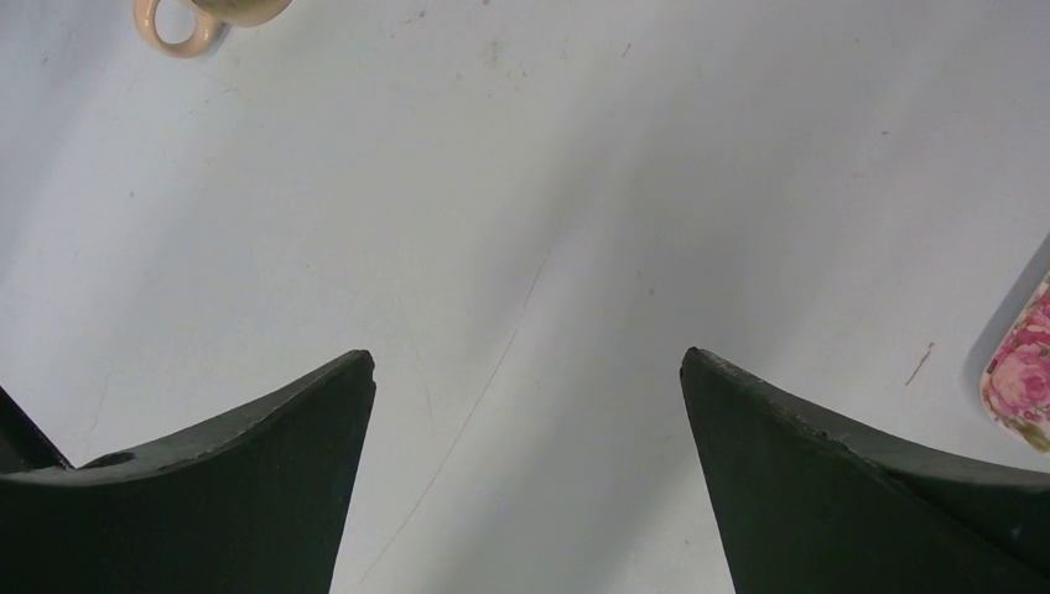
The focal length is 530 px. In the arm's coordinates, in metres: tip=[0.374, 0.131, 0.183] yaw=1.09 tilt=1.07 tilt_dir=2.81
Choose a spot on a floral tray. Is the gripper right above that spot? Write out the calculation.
Floral tray: at (1015, 378)
Where the gripper would land: (603, 374)
Gap right in the picture ≈ 0.199 m
Gap up in the picture ≈ -0.003 m
Picture right, in the arm's axes = (cos(yaw), sin(yaw)) = (cos(1.09), sin(1.09)) = (0.462, 0.887)
Picture up, in the arm's axes = (-sin(yaw), cos(yaw)) = (-0.887, 0.462)
Move = gap right × picture right + gap up × picture up = 0.199 × (0.462, 0.887) + (-0.003) × (-0.887, 0.462) = (0.095, 0.175) m
Target = tip + move = (0.374, 0.131) + (0.095, 0.175) = (0.469, 0.306) m
Length of the move = √(0.095² + 0.175²) = 0.199 m
Lined up (within 0.02 m)? 0.199 ≥ 0.02, so no
